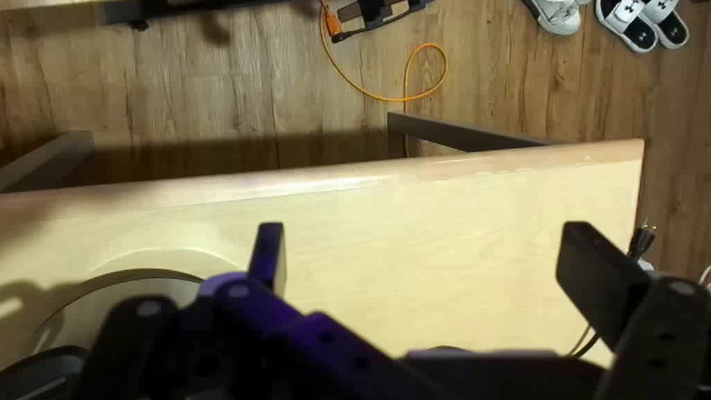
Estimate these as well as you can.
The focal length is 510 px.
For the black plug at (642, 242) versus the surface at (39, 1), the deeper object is the black plug at (642, 242).
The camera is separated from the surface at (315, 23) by 1.31 m.
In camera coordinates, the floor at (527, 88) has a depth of 1.64 m.
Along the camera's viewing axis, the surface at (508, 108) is 1.63 m out.
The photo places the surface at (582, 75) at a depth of 1.70 m.
